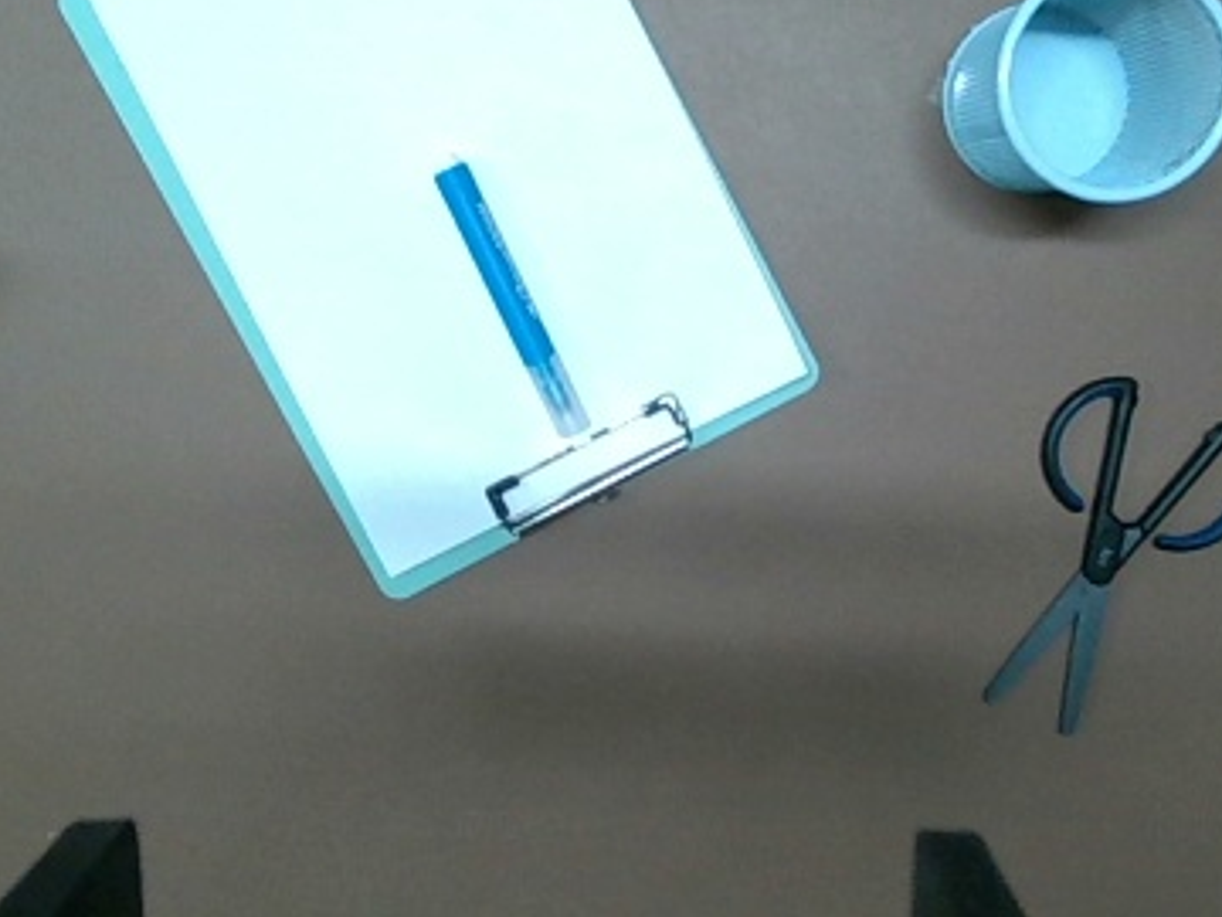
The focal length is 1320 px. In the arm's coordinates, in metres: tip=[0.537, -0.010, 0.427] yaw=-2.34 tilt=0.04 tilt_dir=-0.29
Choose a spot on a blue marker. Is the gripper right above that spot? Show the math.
Blue marker: at (500, 276)
Spot straight below the gripper: (612, 447)
Offset right in the image ≈ -0.047 m
Offset up in the image ≈ 0.076 m
Image right, in the arm's axes = (cos(yaw), sin(yaw)) = (cos(-2.34), sin(-2.34)) = (-0.696, -0.718)
Image up, in the arm's axes = (-sin(yaw), cos(yaw)) = (0.718, -0.696)
Move = offset right × image right + offset up × image up = -0.047 × (-0.696, -0.718) + 0.076 × (0.718, -0.696) = (0.087, -0.019) m
New position = tip + move = (0.537, -0.010) + (0.087, -0.019) = (0.624, -0.029) m
Distance to move = √(0.087² + (-0.019)²) = 0.089 m
Lined up (within 0.02 m)? 0.089 ≥ 0.02, so no
